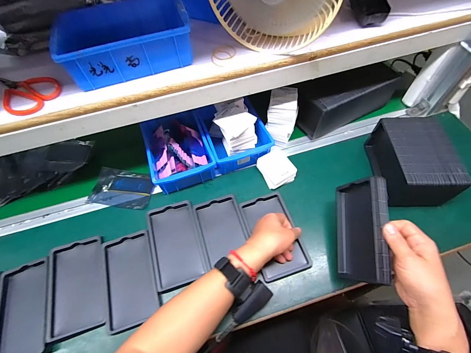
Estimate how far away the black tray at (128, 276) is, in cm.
44.8
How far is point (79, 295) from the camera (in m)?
0.438
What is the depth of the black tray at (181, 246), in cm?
47.8
